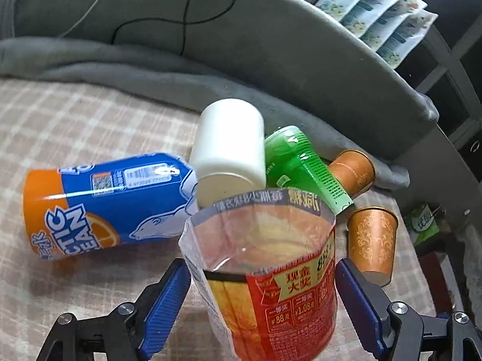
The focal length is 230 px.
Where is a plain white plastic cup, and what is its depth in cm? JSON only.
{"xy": [226, 157], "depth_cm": 17.8}
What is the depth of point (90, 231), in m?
0.11
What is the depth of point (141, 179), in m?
0.13
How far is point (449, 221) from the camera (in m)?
0.78
